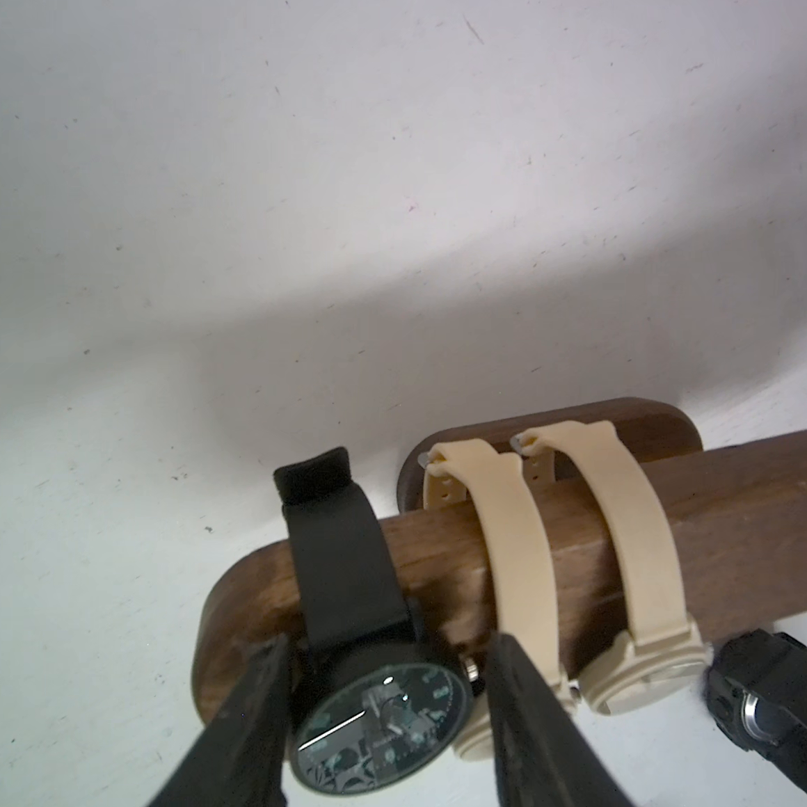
1. In 3D, how far are the fingertips from the black watch at <377, 722>?
roughly 12 mm
2. sideways move needed to align with the stand at <745, 533>?
90 mm right
3. how far do the fingers have to go forward to get to the stand at <745, 533>
roughly 29 mm
